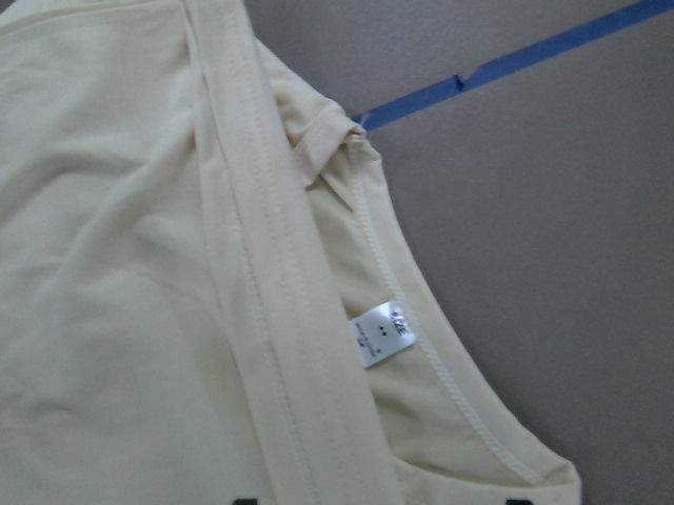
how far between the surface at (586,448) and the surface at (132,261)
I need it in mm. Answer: Roughly 216 millimeters in a straight line.
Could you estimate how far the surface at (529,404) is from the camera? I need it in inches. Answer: Estimated at 7.9 inches.
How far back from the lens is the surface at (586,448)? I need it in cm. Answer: It's 19.5 centimeters away.
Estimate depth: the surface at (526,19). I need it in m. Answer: Roughly 0.240 meters from the viewpoint.
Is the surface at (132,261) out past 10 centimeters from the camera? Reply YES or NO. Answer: YES.
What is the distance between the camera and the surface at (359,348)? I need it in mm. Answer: I'd say 211 millimeters.
